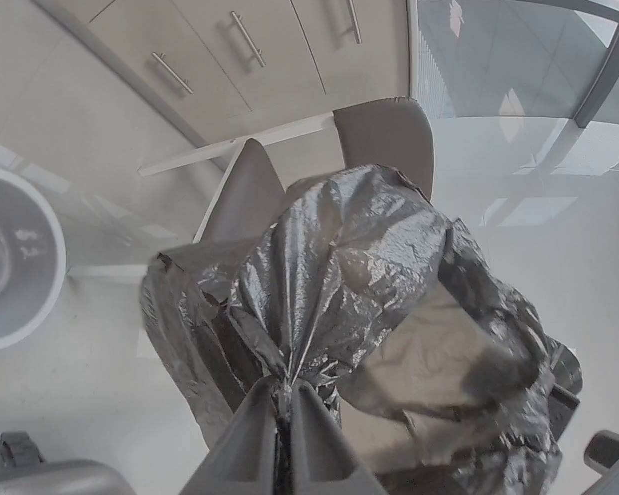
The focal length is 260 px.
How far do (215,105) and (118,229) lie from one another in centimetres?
45.4

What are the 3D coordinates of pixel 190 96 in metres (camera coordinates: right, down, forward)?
(-0.329, -0.434, 0.622)

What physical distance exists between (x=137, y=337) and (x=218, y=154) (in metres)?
0.58

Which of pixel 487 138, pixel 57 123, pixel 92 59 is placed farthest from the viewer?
pixel 487 138

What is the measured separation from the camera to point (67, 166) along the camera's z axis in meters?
0.45

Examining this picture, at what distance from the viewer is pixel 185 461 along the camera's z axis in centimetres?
74.8

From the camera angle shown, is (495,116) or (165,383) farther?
(495,116)

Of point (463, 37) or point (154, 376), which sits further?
point (463, 37)

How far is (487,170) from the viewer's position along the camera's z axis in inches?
49.17

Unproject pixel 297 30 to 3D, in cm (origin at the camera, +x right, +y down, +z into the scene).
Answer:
(-1.4, -46.3, 45.4)

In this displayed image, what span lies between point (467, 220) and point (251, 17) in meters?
1.25

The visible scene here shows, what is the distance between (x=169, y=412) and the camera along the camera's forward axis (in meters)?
0.72

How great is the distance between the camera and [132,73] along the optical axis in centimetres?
54.3

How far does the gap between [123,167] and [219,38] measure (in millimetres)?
441

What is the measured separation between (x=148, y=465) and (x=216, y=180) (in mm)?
1136

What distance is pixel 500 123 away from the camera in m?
1.29

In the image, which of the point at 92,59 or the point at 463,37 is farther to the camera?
the point at 463,37

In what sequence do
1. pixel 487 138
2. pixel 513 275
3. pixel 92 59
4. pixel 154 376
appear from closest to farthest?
1. pixel 92 59
2. pixel 154 376
3. pixel 513 275
4. pixel 487 138

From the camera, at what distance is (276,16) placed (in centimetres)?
41.9

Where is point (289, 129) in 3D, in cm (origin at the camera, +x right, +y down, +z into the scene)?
(-3.8, -25.3, 52.2)

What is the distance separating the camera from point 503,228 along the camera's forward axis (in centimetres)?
115.1

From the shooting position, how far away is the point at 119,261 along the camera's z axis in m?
0.61

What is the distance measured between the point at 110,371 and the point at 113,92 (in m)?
0.80
